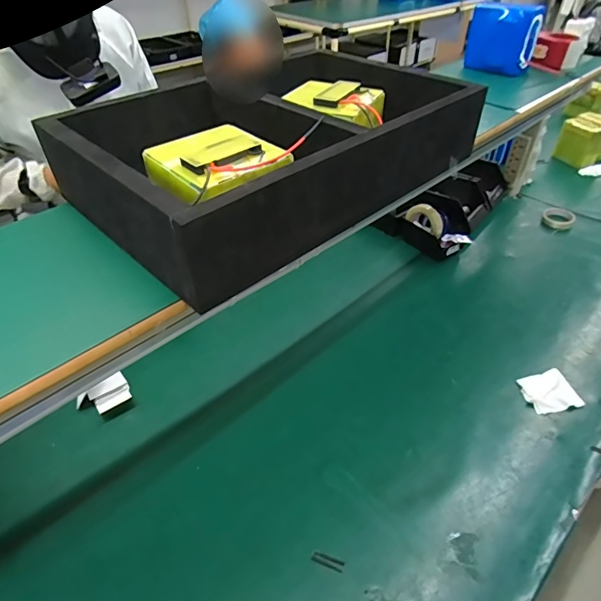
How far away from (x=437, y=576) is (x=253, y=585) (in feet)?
0.94

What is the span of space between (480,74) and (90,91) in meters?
1.03

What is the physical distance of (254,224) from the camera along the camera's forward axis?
46.6 cm

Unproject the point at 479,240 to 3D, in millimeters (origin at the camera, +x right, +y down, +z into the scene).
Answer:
(577, -192, 1408)

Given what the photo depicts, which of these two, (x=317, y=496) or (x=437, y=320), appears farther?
(x=437, y=320)

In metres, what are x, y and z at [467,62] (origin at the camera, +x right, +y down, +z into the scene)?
(0.479, -0.684, 1.256)

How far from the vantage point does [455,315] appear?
3.709 ft

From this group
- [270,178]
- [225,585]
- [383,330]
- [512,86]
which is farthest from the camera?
[512,86]

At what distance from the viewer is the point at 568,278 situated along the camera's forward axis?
1.25 metres

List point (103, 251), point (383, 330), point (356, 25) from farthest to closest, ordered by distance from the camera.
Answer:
point (356, 25)
point (383, 330)
point (103, 251)

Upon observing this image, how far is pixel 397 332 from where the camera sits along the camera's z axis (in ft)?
3.56

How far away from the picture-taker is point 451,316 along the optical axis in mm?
1126

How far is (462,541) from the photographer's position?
28.13 inches

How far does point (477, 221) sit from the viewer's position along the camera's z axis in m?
1.46

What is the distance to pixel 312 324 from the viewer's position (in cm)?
112.5

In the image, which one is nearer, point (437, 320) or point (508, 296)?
point (437, 320)

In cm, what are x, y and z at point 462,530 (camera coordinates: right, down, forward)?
(27.1, 38.4, 72.8)

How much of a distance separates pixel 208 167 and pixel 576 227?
1.40m

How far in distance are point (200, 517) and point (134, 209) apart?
21.25 inches

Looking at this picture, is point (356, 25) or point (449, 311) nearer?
point (449, 311)

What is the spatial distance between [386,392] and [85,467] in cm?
62.1

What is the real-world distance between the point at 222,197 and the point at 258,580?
0.60 meters

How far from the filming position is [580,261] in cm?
130.8
